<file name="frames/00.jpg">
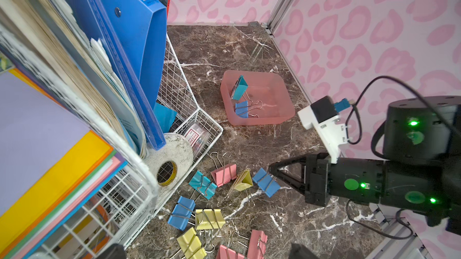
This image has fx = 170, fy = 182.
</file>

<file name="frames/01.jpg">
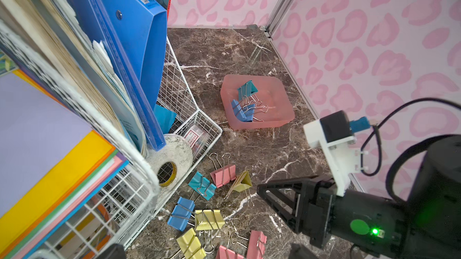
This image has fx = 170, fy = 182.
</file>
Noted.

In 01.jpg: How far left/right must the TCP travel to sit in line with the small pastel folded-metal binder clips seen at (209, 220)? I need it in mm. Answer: Right by 5 mm.
